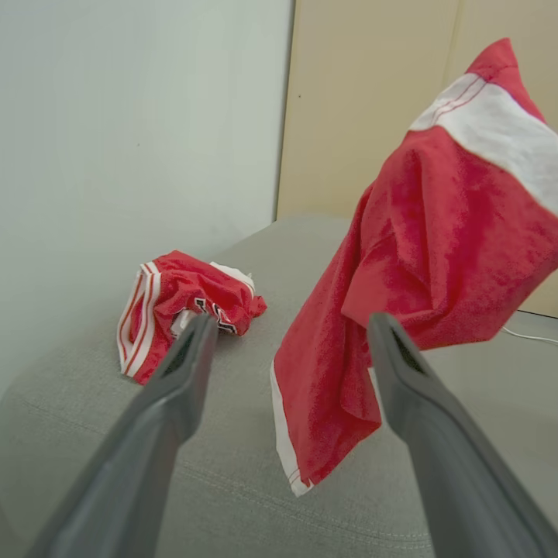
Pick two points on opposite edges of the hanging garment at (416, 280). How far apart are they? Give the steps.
Real span ≈ 9.2 cm
Edge pixels: (352, 220), (481, 341)
Apparent span = sqrt((481 - 352)^2 + (341 - 220)^2) = 177 px
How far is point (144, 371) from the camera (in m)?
0.42
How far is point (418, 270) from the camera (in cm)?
17.7
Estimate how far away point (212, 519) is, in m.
0.34
